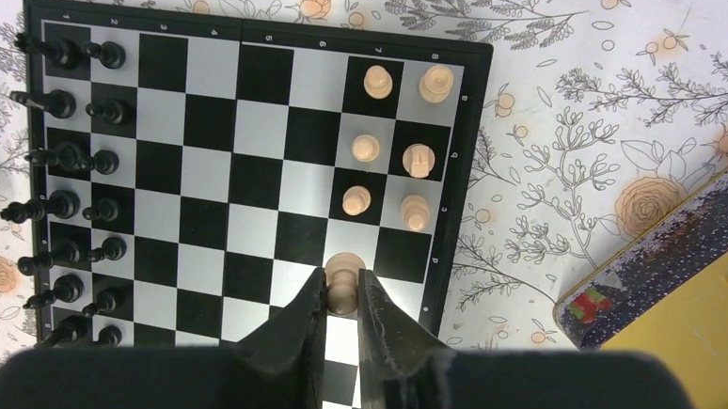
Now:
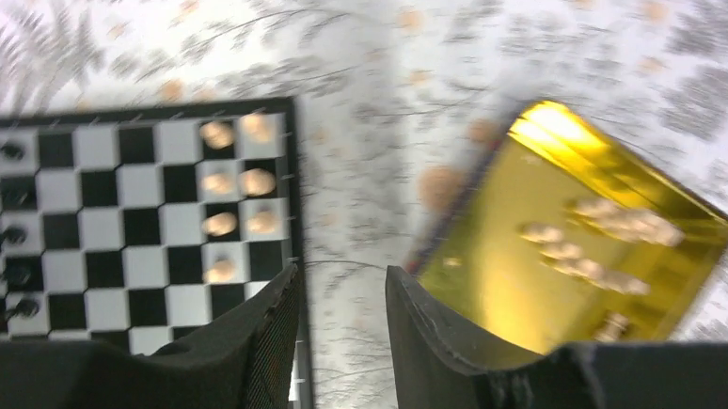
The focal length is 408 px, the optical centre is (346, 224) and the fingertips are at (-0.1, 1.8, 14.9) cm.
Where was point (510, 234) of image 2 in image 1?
[718, 279]
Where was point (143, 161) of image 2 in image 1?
[272, 97]
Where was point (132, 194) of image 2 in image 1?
[250, 138]
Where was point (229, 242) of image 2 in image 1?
[361, 223]
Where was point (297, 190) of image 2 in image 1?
[458, 174]
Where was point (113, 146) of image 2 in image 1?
[237, 70]
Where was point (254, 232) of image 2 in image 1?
[395, 219]
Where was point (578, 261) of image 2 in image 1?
out of view
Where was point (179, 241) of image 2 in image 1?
[300, 209]
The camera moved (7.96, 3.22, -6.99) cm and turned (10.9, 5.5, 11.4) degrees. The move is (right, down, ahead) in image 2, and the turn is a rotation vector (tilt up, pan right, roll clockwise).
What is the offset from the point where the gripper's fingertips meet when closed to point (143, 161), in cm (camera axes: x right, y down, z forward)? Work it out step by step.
Match in image 1: (272, 97)
Lens distortion: small
With the camera's turn undone = (272, 97) rotated by (-10.9, -5.5, -11.4) degrees = (218, 196)
Parallax in x = 218 - 143 = 75 px
Pixels from centre = 218 - 346 = -128 px
Depth = (focal length * move right - pixels from centre * move ahead) / parallax = (408 * 7.96 - (-128) * (-6.99)) / 75 = (3247.68 - 894.72) / 75 = 2352.96 / 75 = 31.4 cm
Right of the camera = (x - centre x) * depth / focal length = (143 - 346) * 31.4 / 408 = -15.6 cm
Down from the camera = (y - centre y) * depth / focal length = (161 - 224) * 31.4 / 408 = -4.8 cm
From the fingertips = (right, down, depth) - fingertips = (-15.6, -4.8, 31.4) - (-0.1, 1.8, 14.9) = (-15.5, -6.6, 16.5) cm
Would closing now pinch that exact spot? no
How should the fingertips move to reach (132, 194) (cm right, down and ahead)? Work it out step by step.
Match in image 1: (250, 138)
Lens distortion: small
With the camera's turn undone = (250, 138) rotated by (-10.9, -5.5, -11.4) degrees = (202, 240)
Parallax in x = 202 - 132 = 70 px
Pixels from centre = 202 - 346 = -144 px
Depth = (focal length * move right - pixels from centre * move ahead) / parallax = (408 * 7.96 - (-144) * (-6.99)) / 70 = (3247.68 - 1006.56) / 70 = 2241.12 / 70 = 32.0 cm
Right of the camera = (x - centre x) * depth / focal length = (132 - 346) * 32.0 / 408 = -16.8 cm
Down from the camera = (y - centre y) * depth / focal length = (194 - 224) * 32.0 / 408 = -2.4 cm
From the fingertips = (right, down, depth) - fingertips = (-16.8, -2.4, 32.0) - (-0.1, 1.8, 14.9) = (-16.7, -4.2, 17.1) cm
Would closing now pinch that exact spot? no
